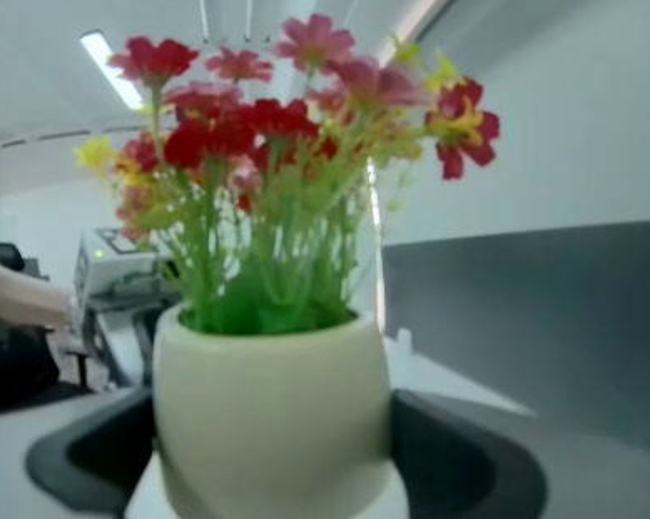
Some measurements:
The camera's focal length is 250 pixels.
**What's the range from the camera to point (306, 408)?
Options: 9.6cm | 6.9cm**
6.9cm

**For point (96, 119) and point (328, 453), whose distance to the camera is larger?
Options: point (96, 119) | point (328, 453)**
point (96, 119)

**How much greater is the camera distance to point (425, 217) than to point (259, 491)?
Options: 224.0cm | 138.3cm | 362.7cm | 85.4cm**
85.4cm

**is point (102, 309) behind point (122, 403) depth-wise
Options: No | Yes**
Yes

